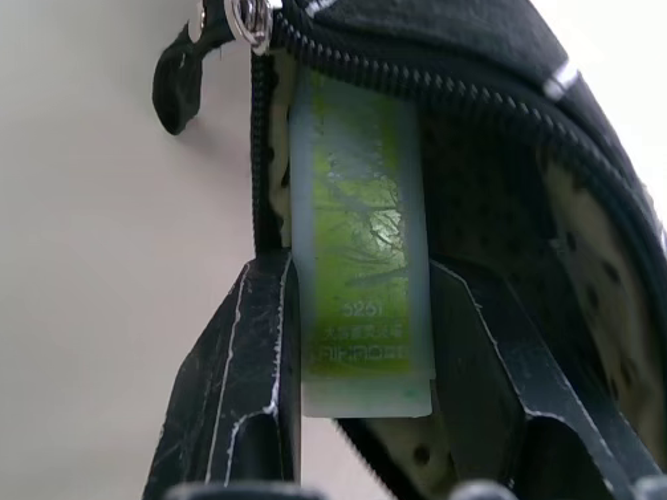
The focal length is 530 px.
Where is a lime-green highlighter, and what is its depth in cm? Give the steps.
Location: (357, 243)
Edges: (292, 247), (426, 240)
Size in pixels = sqrt((426 - 292)**2 + (247 - 240)**2) = 134 px
True size ~ 2.3 cm
Depth = focal length * true size / size in pixels = 530 * 2.3 / 134 = 9.1 cm
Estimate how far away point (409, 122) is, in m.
0.092
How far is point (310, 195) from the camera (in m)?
0.091
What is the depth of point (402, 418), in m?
0.096
